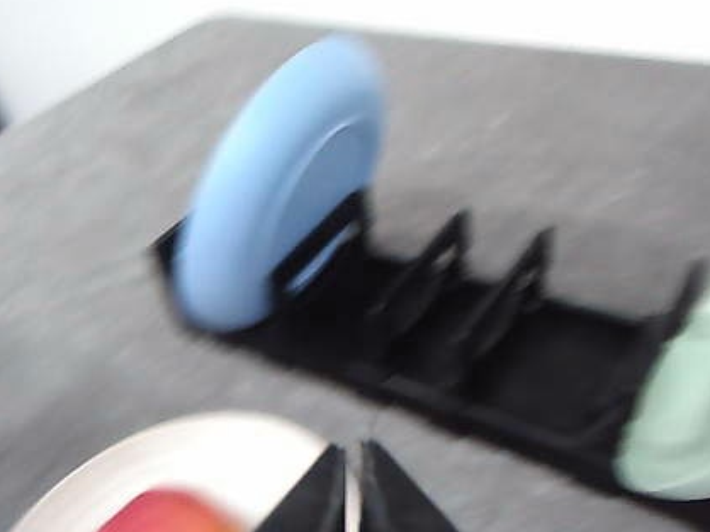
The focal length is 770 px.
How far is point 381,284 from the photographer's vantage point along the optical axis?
55.1 centimetres

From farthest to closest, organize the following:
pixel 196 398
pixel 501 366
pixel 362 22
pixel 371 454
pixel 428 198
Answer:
pixel 362 22, pixel 428 198, pixel 196 398, pixel 501 366, pixel 371 454

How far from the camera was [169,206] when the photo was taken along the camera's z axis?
27.97 inches

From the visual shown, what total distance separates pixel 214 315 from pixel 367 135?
6.15 inches

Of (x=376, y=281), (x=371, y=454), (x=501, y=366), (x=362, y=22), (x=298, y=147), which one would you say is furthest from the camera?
(x=362, y=22)

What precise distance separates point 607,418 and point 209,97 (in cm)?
62.4

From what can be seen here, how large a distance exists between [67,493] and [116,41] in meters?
1.017

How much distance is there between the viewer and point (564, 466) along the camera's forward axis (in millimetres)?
407

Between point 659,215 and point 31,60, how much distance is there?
51.53 inches

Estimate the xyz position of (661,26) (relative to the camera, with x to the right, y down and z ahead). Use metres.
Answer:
(0.293, -0.229, 0.746)

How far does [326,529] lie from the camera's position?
9.7cm

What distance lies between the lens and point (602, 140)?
661 millimetres

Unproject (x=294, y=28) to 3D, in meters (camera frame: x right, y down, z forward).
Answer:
(-0.078, -0.307, 1.001)

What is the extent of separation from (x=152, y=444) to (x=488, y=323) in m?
0.212

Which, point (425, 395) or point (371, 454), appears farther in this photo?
point (425, 395)

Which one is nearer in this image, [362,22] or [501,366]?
[501,366]

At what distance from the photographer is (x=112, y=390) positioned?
1.742 ft

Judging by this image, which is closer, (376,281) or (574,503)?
(574,503)

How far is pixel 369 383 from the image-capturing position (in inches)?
18.32

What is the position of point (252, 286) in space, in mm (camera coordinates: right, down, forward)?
(-63, 13, 469)

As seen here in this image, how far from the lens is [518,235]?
0.585 metres

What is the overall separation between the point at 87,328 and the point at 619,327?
1.265 ft

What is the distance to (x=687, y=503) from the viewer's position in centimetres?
36.9
